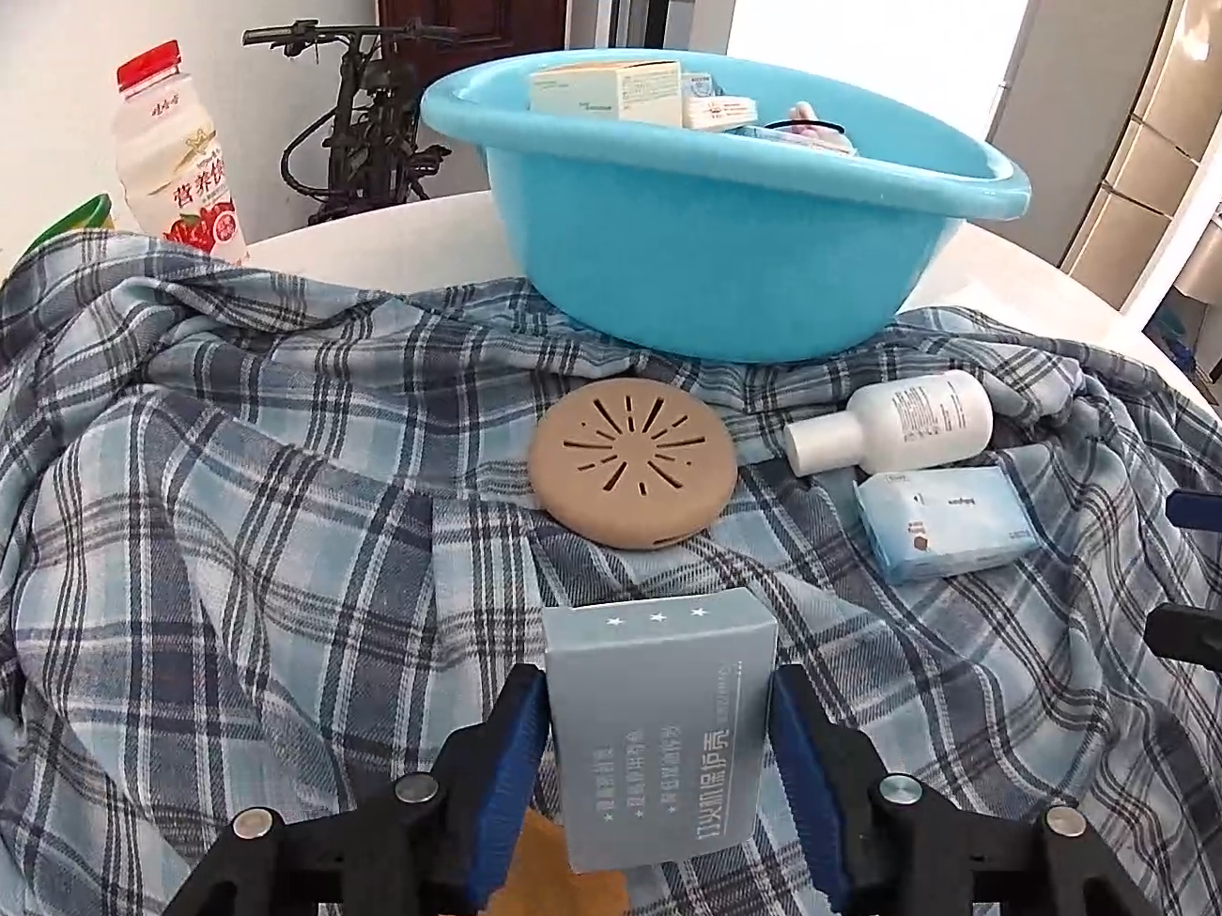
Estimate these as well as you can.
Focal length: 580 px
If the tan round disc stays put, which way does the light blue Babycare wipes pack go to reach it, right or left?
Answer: Left.
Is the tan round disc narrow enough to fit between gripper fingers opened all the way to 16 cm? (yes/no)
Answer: Yes.
